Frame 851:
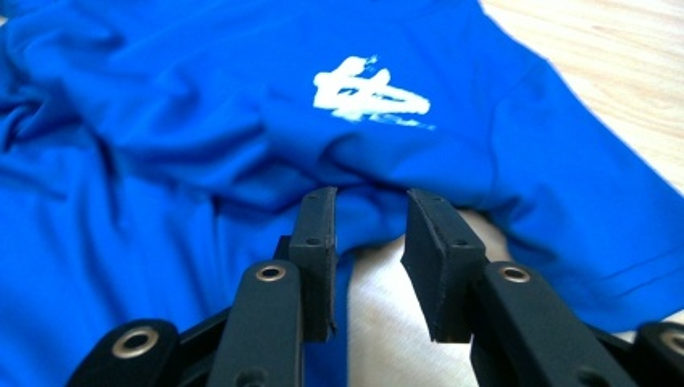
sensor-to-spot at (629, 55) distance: 22 cm.
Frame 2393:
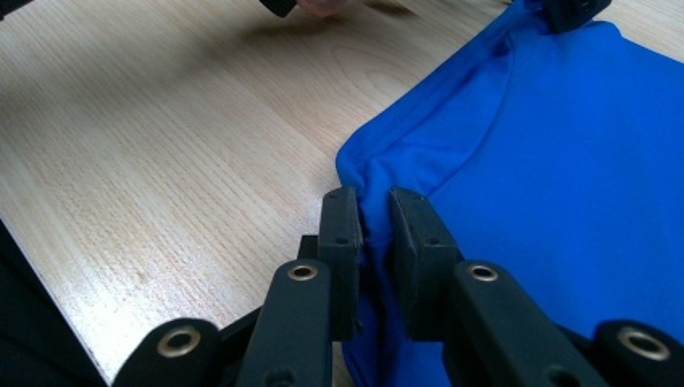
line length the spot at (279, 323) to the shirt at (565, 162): 12 cm.
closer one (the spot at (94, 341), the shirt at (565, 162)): The spot at (94, 341).
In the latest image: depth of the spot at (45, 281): 10 cm.
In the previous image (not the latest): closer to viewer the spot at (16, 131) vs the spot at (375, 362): The spot at (375, 362).
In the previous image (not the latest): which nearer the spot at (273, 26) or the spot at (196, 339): The spot at (196, 339).
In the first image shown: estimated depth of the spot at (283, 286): 7 cm.
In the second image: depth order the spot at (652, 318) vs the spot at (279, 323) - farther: The spot at (652, 318).
